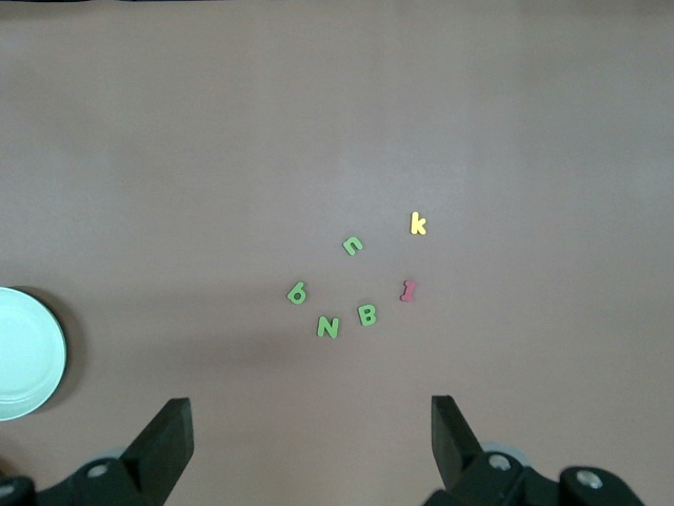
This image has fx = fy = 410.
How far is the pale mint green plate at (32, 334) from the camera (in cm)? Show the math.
True span ≈ 16.8 cm
Opposite edges: (33, 297), (33, 410)
Apparent span = 410 − 297 = 113 px
Distance from the camera = focal length × true span ÷ apparent span = 410 × 16.8 ÷ 113 = 61.0 cm
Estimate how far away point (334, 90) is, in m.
0.615
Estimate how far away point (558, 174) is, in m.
0.634
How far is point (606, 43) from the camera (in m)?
0.626
